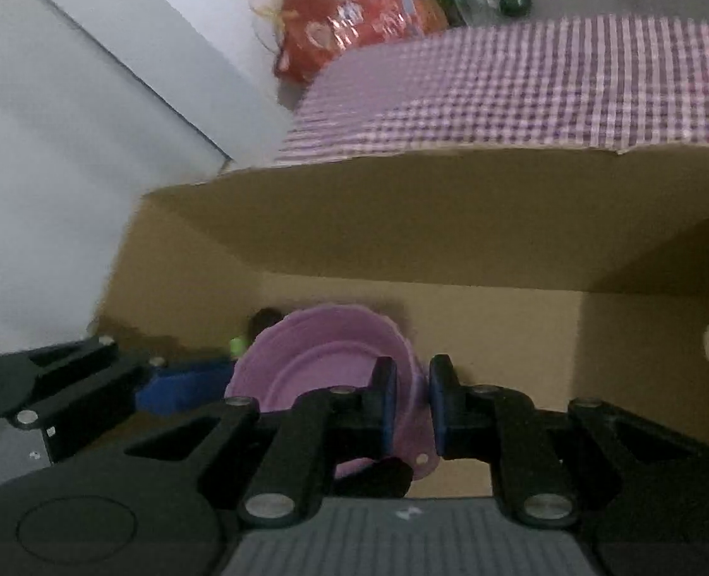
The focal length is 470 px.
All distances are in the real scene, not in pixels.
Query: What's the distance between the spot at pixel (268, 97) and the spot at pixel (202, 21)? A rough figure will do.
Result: Approximately 27 cm
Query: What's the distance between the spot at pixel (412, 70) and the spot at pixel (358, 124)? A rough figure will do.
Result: Approximately 7 cm
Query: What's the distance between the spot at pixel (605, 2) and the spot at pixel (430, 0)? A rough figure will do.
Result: Approximately 48 cm
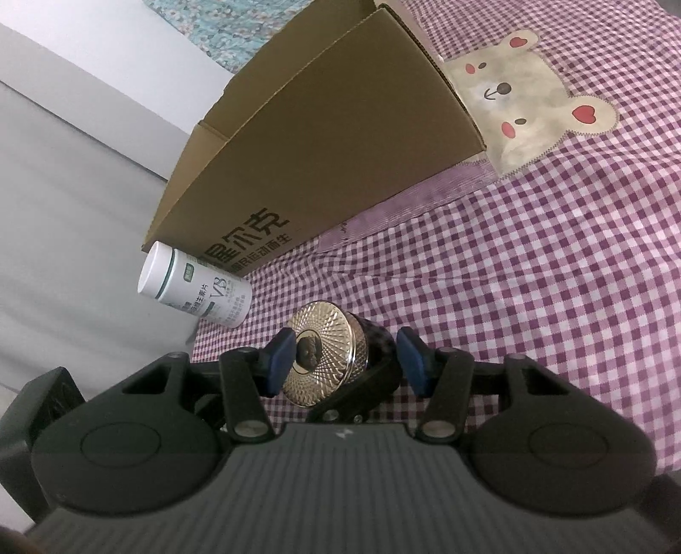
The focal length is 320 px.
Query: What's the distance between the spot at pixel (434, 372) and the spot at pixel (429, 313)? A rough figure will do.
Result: Approximately 9 cm
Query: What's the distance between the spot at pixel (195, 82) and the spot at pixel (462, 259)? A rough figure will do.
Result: Approximately 147 cm
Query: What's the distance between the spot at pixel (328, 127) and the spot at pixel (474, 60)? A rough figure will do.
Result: Approximately 18 cm
